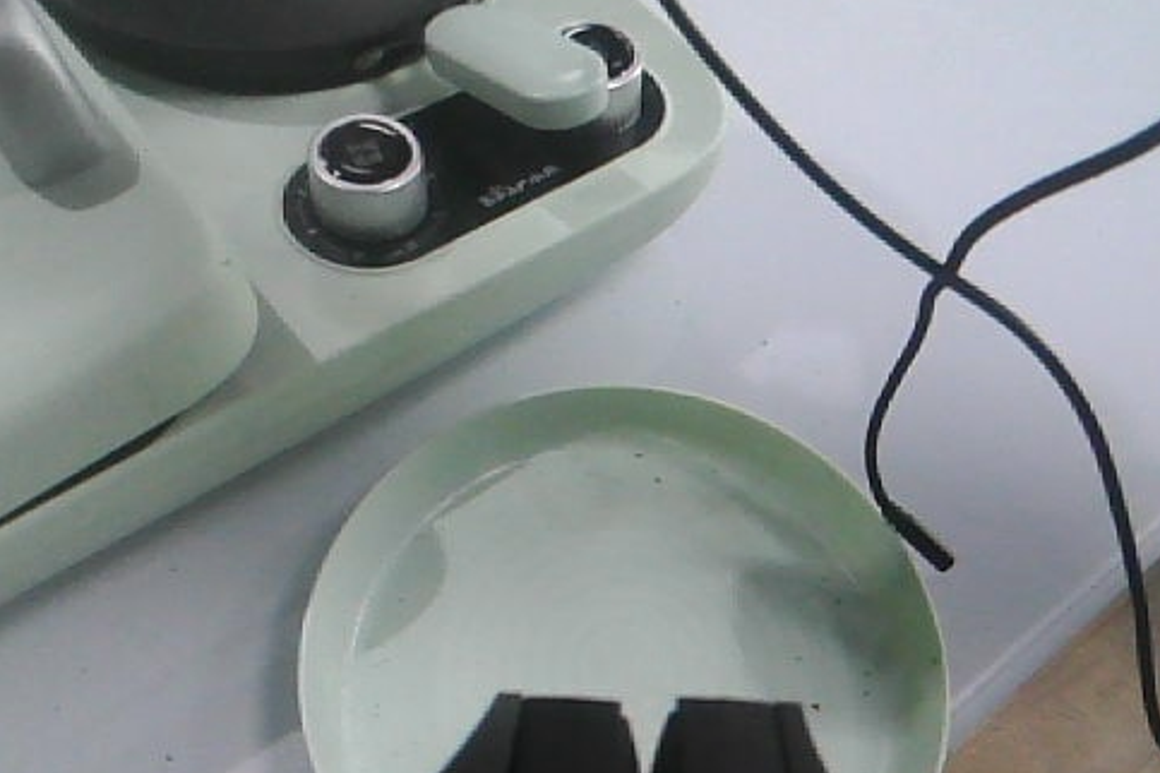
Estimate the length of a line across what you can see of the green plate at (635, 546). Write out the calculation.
Physical size ≈ 18.5 cm
Opposite edges: (308, 611), (937, 631)
Size in pixels = √((937 - 308)² + (631 - 611)²) = 629 px
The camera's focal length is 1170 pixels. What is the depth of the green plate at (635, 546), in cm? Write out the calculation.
Distance = focal length · physical size / size in pixels = 1170 · 18.5 / 629 = 34.4 cm
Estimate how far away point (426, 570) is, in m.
0.361
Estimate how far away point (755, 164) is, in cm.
47.4
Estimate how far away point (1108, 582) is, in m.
0.400
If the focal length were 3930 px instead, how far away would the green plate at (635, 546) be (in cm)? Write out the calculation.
Distance = focal length · physical size / size in pixels = 3930 · 18.5 / 629 = 115.6 cm
